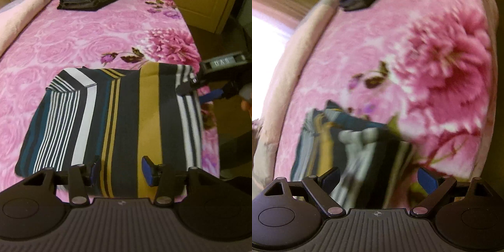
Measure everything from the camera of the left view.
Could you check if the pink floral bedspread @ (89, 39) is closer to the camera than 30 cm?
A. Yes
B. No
B. No
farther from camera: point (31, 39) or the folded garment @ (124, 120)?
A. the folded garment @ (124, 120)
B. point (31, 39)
B. point (31, 39)
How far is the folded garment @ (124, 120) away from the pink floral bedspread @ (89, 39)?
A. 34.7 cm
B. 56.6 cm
A. 34.7 cm
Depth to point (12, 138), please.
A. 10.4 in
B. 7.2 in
A. 10.4 in
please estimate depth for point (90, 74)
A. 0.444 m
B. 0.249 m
B. 0.249 m
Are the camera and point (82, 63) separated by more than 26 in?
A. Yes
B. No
B. No
